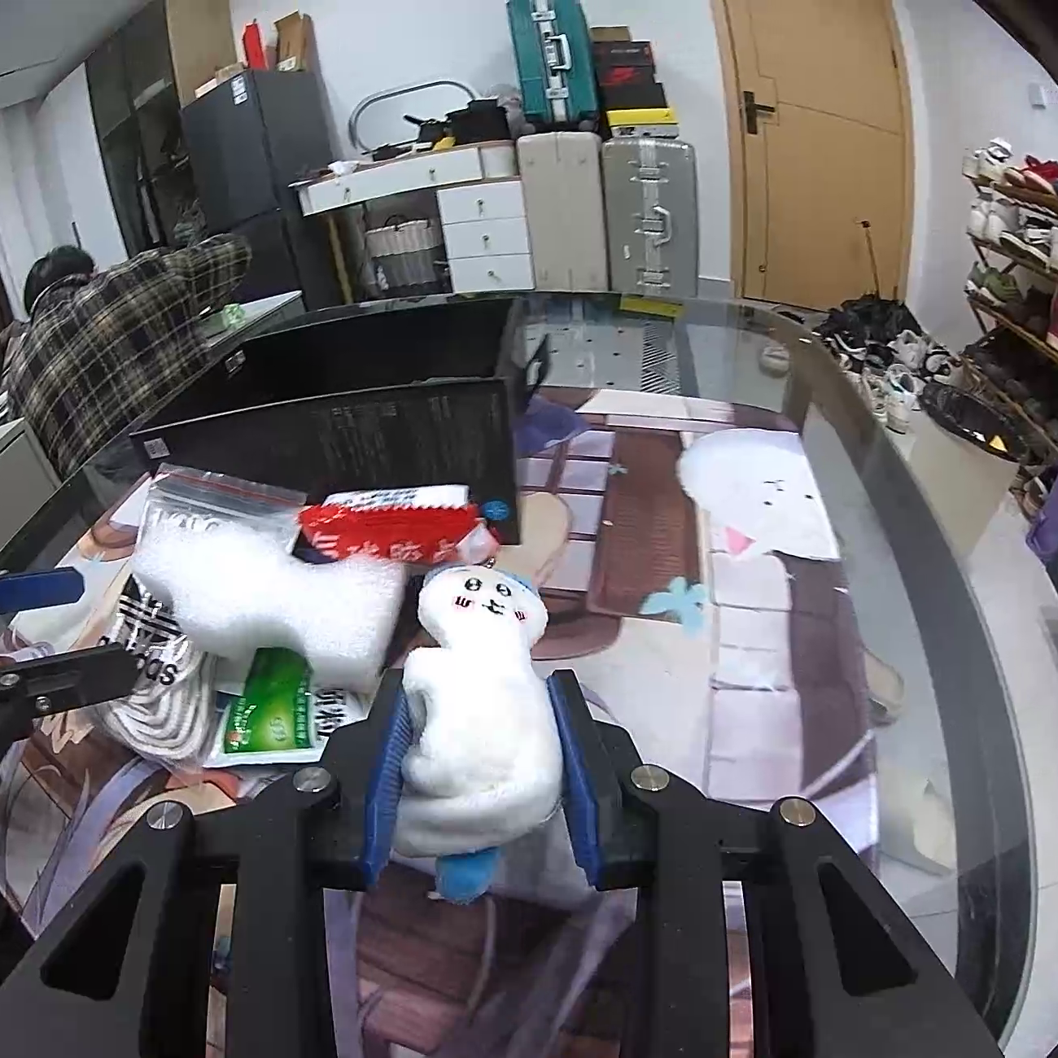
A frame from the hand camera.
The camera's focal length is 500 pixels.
i want the red-edged packet at (406, 534) where the white plush toy at (483, 766) is. how far left/right, up/down and forward/back in camera terms? Give it in mm. Count right and up and forward as positive. Return JSON. Answer: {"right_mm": 22, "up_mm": -46, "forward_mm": -59}
In the frame, is the plaid shirt at (108, 347) to the right or to the left of the red-edged packet? Return JSON. Answer: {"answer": "left"}
Quick check: is the red-edged packet more than 40 millimeters wide? Return JSON. Answer: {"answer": false}
Is the white plush toy at a larger or smaller distance from the camera than the plaid shirt at (108, 347)? Say farther or closer. Return JSON. Answer: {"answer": "closer"}
Hey, in this wrist-cam shot, is the plaid shirt at (108, 347) down or up from the red-edged packet? Return JSON. Answer: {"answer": "up"}
